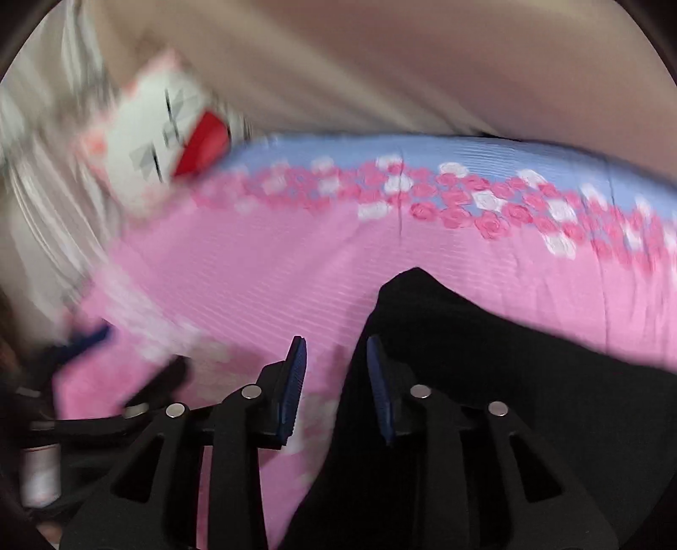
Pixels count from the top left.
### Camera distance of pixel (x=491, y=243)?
18cm

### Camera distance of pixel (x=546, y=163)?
21cm

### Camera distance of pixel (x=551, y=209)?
18cm

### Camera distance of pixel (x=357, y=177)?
29cm

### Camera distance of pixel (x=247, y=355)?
17cm

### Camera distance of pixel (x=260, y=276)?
22cm

